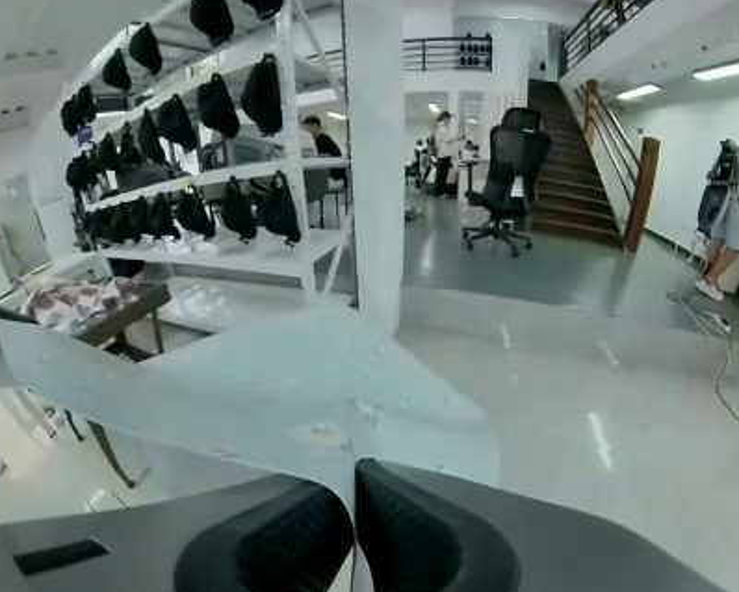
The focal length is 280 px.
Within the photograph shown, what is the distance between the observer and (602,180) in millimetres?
3113

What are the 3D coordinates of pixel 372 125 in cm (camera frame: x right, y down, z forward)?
(1.5, -81.0, 123.8)

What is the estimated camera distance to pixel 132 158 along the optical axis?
1147 mm

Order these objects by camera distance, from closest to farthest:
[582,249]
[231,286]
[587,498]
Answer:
[587,498] < [231,286] < [582,249]

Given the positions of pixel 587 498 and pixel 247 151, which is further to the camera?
pixel 247 151

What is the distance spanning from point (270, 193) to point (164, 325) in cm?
149.8

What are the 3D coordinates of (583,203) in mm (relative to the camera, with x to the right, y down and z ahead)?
(2676, -1213, 2997)

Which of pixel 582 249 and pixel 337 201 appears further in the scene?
pixel 337 201

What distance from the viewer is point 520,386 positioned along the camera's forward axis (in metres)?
1.301

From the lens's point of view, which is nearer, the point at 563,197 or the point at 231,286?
the point at 231,286

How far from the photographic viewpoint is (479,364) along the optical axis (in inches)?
57.87

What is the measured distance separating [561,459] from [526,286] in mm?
1086

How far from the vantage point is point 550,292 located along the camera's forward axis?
1.614 m

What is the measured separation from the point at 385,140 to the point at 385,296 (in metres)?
0.833

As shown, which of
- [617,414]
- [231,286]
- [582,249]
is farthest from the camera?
[582,249]

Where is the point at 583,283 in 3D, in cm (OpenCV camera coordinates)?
(153.4, -12.0, 174.7)

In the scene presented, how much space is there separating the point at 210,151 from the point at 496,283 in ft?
6.336

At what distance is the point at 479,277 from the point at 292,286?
1337 mm

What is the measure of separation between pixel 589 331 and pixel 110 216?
9.914 ft

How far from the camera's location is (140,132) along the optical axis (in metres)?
1.030

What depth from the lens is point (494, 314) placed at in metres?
1.603

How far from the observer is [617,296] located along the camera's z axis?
1.577 metres

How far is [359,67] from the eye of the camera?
44.21 inches
